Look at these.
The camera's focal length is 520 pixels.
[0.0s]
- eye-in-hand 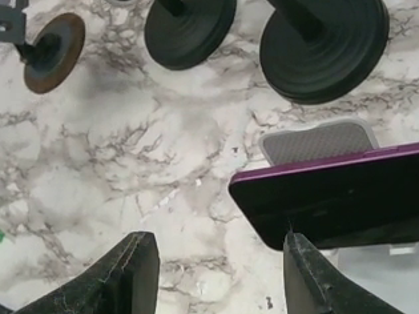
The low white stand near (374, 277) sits 13 inches from the camera.
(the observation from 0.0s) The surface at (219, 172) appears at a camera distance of 18 inches.
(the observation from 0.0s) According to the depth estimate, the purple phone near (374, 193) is 11 inches from the camera.
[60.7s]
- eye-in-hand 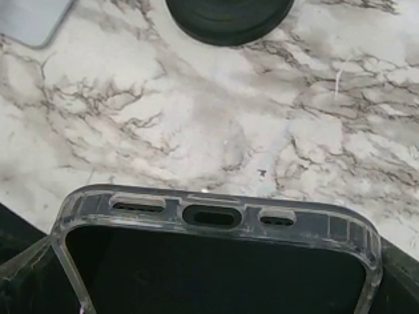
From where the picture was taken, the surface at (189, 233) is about 4 inches away.
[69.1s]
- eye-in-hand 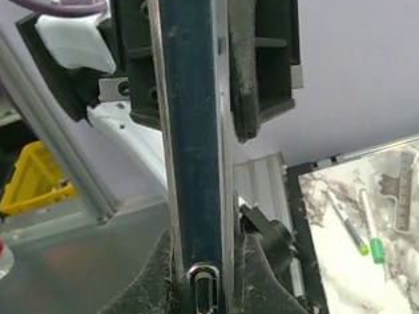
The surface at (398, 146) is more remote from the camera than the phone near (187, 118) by 26 inches.
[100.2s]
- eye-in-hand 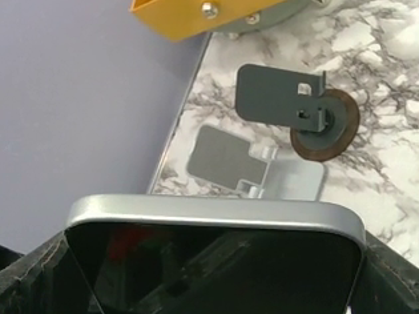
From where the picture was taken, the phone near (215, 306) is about 5 inches away.
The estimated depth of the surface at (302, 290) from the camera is 5 inches.
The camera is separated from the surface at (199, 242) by 5 inches.
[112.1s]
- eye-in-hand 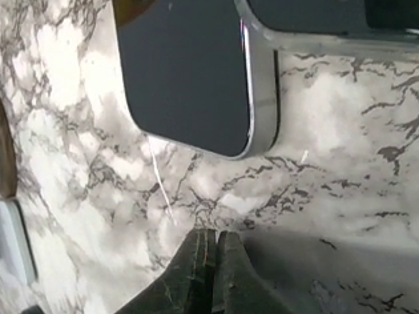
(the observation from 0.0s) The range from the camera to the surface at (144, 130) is 21 inches.
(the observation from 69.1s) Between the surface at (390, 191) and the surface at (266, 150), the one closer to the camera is the surface at (390, 191).
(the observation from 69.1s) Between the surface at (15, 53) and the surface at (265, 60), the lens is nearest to the surface at (265, 60).
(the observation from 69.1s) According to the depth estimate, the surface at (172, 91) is 3 inches from the camera.
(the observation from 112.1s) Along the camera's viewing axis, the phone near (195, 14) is 5 inches out.
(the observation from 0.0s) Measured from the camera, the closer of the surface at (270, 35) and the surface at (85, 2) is the surface at (270, 35).
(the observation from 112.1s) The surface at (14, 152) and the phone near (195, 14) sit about 11 inches from each other.
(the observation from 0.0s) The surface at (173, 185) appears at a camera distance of 19 inches.
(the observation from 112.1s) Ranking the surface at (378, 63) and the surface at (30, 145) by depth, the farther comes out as the surface at (30, 145).
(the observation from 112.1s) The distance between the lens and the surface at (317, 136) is 4 inches.
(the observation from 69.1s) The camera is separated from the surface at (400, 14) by 27 inches.
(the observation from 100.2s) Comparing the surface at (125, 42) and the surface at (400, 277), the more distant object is the surface at (125, 42).
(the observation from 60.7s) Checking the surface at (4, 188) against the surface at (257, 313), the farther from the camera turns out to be the surface at (4, 188).
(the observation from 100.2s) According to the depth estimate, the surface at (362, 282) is 5 inches from the camera.
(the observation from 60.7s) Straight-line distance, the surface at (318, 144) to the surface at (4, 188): 10 inches.
